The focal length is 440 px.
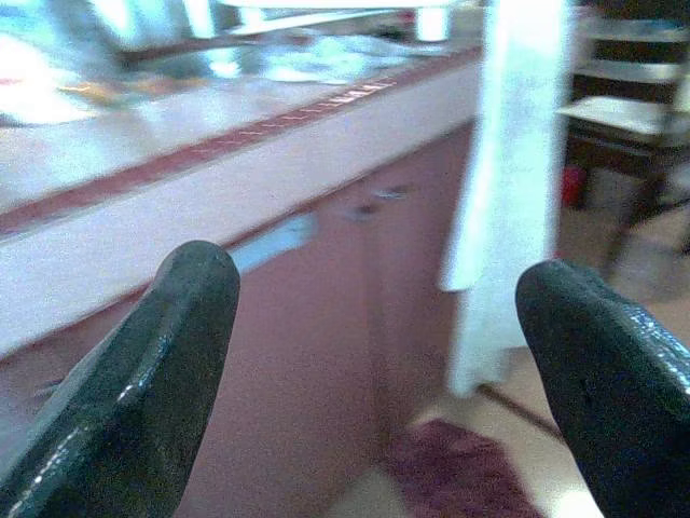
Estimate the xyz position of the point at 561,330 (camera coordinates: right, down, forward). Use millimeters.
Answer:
(41, 14, 84)

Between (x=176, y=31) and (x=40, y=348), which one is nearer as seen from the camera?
(x=40, y=348)

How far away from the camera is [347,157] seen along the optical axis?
1.348ft

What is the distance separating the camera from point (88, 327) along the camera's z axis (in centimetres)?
30.9

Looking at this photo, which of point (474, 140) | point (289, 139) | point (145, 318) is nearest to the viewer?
point (145, 318)

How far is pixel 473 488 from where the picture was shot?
2.769 feet

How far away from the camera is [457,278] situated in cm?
68.0

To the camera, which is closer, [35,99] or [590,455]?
[590,455]

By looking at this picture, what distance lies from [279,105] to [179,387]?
0.349 metres

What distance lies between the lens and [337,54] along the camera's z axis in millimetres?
434

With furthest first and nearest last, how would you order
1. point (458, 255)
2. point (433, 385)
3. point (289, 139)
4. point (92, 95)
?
1. point (433, 385)
2. point (458, 255)
3. point (92, 95)
4. point (289, 139)

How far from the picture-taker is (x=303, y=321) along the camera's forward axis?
1.790ft

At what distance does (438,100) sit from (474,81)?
0.216 feet

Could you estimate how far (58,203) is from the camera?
0.876ft

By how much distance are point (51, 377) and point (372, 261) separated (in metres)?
0.382

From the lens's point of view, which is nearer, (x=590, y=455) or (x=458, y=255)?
(x=590, y=455)

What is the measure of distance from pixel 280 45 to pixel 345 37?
0.069 metres

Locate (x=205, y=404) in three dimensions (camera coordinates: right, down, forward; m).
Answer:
(-0.026, 0.027, 0.080)

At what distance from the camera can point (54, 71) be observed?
0.461 metres

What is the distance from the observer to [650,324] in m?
0.069

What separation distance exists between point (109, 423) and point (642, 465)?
0.073 metres

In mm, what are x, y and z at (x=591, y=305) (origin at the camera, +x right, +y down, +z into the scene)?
(43, 9, 76)

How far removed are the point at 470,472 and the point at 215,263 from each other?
927 millimetres
